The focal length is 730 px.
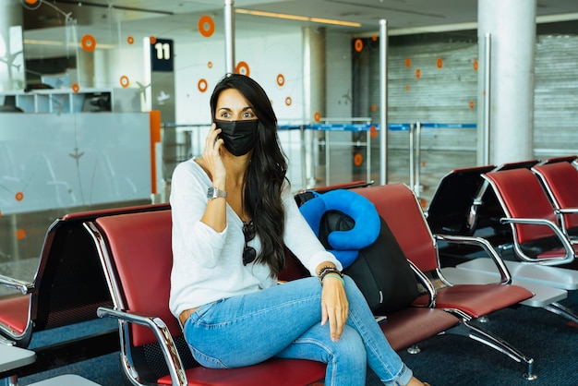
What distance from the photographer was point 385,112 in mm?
5277

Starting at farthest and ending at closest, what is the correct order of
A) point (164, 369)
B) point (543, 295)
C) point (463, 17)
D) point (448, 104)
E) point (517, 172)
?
point (463, 17) → point (448, 104) → point (517, 172) → point (543, 295) → point (164, 369)

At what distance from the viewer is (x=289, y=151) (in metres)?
5.18

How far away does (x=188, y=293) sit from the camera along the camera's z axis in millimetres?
2186

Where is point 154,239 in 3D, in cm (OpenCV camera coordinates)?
(-44, 15, 243)

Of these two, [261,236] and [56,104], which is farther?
[56,104]

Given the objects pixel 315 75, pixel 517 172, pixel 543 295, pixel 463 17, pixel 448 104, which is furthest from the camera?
pixel 463 17

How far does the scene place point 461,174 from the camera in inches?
167

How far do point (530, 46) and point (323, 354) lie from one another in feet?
17.0

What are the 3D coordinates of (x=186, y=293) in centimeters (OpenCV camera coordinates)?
(-30, 30, 219)

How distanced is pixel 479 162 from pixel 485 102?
0.58 m

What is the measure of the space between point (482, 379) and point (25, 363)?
6.72ft

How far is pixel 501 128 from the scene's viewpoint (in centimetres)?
663

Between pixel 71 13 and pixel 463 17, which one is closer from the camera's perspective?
pixel 71 13

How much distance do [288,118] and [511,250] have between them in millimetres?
2189

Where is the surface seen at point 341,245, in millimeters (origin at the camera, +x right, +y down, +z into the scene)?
(193, 193, 2725)

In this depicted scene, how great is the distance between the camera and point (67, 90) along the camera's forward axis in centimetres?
437

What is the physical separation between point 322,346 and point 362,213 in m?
0.79

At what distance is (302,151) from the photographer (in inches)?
207

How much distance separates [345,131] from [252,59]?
1.19m

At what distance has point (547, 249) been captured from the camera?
4.12m

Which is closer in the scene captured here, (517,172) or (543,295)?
(543,295)

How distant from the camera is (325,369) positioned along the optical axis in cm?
213
